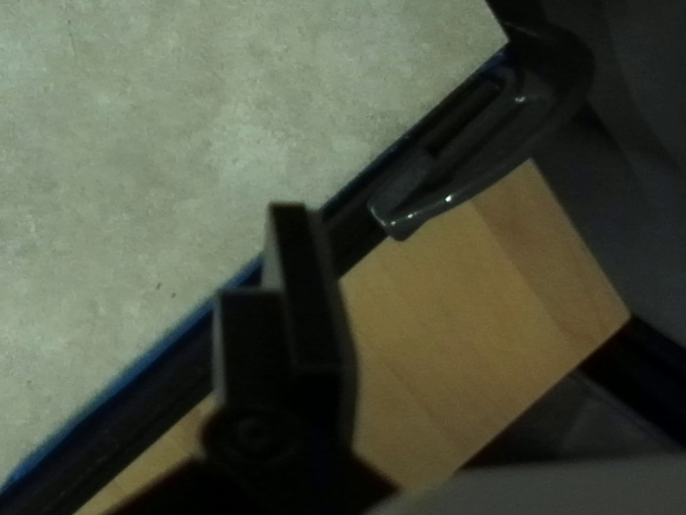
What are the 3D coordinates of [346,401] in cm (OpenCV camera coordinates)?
(0.0, 1.5, 11.5)

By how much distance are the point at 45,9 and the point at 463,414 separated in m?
0.27

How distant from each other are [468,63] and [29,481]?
0.782 ft

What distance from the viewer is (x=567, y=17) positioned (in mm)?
539

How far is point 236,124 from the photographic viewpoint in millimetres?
399

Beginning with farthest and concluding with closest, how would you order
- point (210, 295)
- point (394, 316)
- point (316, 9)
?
point (394, 316), point (210, 295), point (316, 9)

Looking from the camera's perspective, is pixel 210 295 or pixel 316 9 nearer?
pixel 316 9

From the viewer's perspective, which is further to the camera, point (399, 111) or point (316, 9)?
point (399, 111)

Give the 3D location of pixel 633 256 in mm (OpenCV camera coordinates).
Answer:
(174, -1, 698)

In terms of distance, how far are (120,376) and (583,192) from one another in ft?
1.20

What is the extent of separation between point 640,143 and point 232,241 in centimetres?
26.2

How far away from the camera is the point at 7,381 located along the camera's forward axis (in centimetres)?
39.8

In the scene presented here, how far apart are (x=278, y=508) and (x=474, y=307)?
15.36 inches

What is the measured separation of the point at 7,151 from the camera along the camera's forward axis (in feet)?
1.19

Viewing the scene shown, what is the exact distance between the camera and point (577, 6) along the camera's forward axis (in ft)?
1.74

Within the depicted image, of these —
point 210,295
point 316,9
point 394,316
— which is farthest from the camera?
point 394,316

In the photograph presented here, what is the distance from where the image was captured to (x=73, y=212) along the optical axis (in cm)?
38.4

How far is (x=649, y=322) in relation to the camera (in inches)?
29.85

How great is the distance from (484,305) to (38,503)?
20.9 cm

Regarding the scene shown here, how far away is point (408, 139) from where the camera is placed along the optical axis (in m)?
0.43

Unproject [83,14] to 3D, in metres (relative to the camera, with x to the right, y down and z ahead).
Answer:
(-0.089, -0.084, 0.357)

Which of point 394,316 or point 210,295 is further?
point 394,316

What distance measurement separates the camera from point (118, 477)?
16.42 inches
